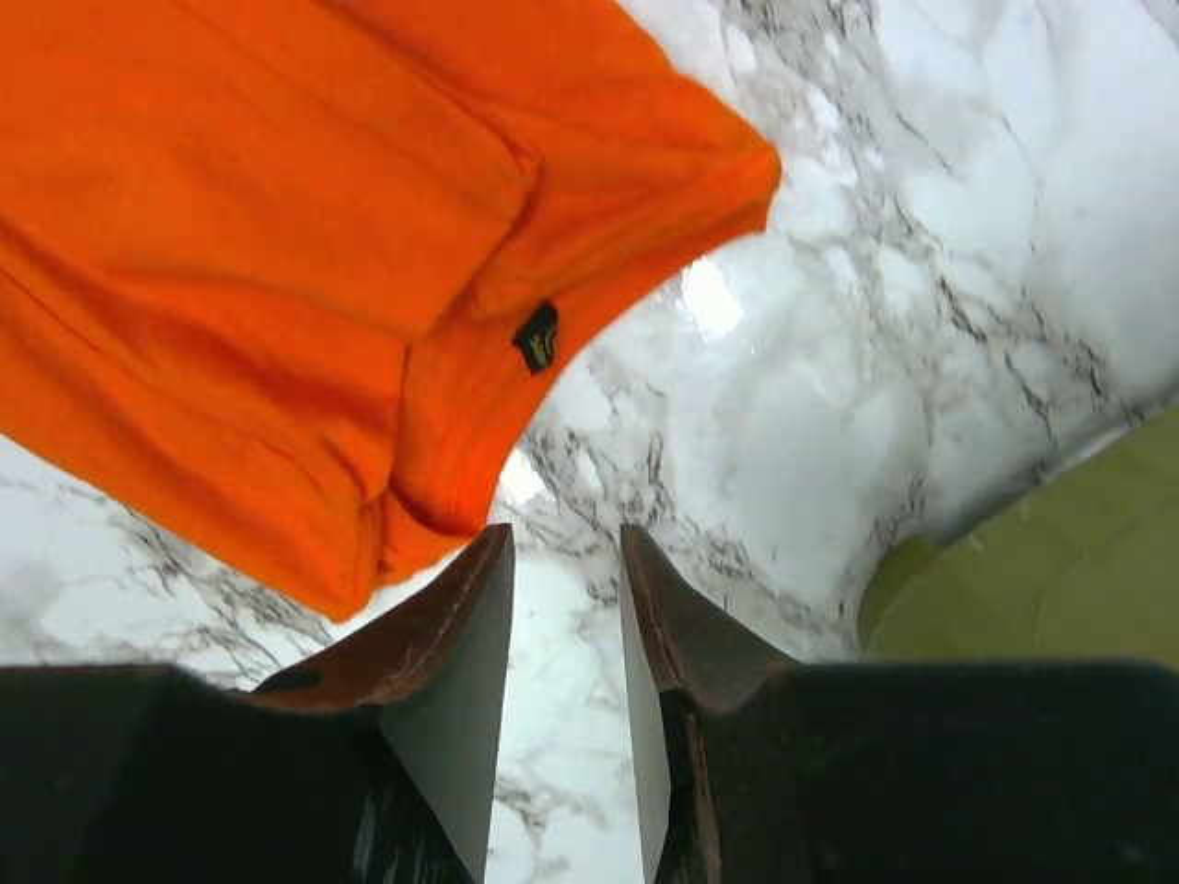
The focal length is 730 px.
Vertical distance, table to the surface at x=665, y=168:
0.023 metres
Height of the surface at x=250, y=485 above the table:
0.015 metres
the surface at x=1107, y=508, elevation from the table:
0.050 metres
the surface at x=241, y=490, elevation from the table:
0.015 metres
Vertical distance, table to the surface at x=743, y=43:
0.000 metres
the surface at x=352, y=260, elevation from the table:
0.017 metres
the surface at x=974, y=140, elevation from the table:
0.000 metres
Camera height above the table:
0.227 metres
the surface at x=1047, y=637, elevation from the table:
0.079 metres
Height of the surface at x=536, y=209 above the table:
0.017 metres
